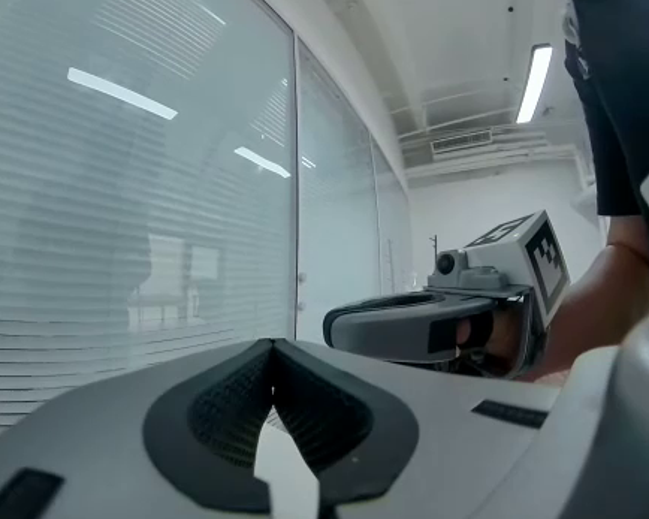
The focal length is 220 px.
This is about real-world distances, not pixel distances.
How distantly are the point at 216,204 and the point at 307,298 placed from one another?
0.456 m

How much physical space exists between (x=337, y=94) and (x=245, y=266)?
127.0cm

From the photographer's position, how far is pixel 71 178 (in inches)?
7.91

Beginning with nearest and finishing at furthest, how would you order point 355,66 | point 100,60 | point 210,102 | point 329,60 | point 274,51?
point 100,60
point 210,102
point 274,51
point 329,60
point 355,66

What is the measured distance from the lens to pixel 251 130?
578 mm

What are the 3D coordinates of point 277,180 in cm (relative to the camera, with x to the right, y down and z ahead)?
(-14.5, -25.3, 67.6)

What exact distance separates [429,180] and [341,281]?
3.125 metres

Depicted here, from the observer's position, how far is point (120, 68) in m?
0.229

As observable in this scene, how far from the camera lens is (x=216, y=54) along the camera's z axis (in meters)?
0.435

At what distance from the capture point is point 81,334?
229mm

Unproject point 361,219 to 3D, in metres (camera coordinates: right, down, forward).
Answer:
(0.221, -0.235, 1.342)

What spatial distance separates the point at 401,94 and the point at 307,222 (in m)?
2.789

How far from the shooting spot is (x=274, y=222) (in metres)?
0.661

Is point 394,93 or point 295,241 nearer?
point 295,241

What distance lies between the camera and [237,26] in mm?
493

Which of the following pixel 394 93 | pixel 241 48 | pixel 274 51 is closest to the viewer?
pixel 241 48

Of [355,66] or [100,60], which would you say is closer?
[100,60]

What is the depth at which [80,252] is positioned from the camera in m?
0.228

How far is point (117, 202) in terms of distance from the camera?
0.279 meters

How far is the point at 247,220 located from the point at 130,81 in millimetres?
434

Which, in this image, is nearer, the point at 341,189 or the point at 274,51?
the point at 274,51

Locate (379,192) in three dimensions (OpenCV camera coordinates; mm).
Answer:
(451, -530, 1788)

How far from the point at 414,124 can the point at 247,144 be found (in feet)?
10.907
